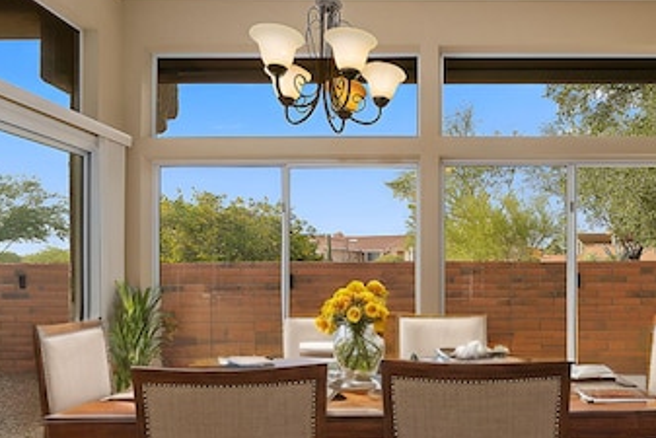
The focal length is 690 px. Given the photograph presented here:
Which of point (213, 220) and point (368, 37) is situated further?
point (213, 220)

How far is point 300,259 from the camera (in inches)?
174

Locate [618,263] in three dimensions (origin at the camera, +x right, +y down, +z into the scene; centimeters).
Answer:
(184, 28, 414)

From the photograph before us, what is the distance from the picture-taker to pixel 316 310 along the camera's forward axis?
14.3 feet

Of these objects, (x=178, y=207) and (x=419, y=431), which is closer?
(x=419, y=431)

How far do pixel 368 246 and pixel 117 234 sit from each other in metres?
1.52

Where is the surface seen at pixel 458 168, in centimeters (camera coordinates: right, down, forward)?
(84, -32, 432)

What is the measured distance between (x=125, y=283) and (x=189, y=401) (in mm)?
2967

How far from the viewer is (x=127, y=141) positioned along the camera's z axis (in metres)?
4.43

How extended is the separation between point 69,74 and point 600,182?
320 centimetres

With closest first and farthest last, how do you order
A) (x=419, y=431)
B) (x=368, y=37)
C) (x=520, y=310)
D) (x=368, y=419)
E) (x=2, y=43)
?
(x=419, y=431), (x=368, y=419), (x=368, y=37), (x=2, y=43), (x=520, y=310)

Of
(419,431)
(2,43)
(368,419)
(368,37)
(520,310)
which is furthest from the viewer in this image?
(520,310)

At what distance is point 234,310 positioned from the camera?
443 centimetres

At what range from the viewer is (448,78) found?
14.5 feet

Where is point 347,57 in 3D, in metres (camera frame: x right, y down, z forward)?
(0.08, -0.57, 2.49)

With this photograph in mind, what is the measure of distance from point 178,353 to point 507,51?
2.84 m

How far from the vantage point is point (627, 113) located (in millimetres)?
4226

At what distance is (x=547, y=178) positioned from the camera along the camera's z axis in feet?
13.9

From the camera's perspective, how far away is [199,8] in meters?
4.51

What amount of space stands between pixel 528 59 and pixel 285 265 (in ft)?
6.73

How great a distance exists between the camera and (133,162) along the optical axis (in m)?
4.53

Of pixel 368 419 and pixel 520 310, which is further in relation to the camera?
pixel 520 310

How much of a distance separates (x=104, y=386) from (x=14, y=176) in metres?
1.40
